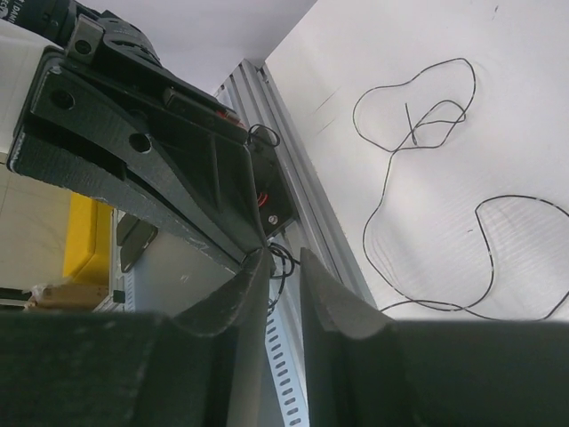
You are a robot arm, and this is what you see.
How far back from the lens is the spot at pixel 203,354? 4.3 centimeters
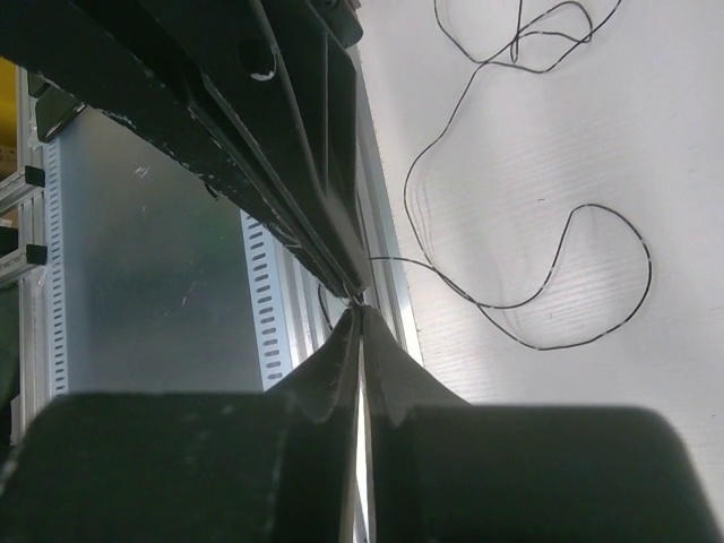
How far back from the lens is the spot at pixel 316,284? 41.4 centimeters
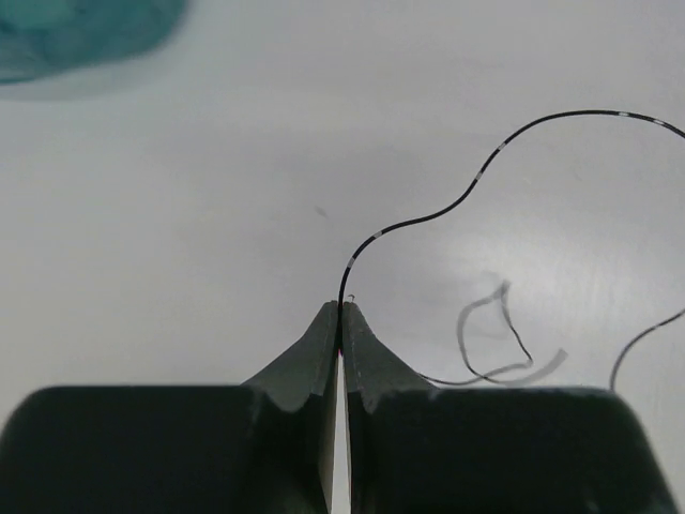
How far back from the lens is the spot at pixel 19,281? 36.5 centimeters
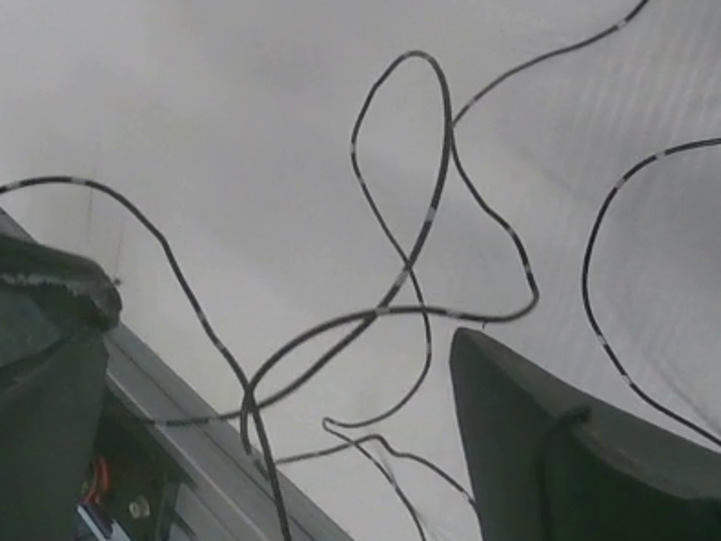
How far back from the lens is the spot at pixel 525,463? 10.8 centimeters
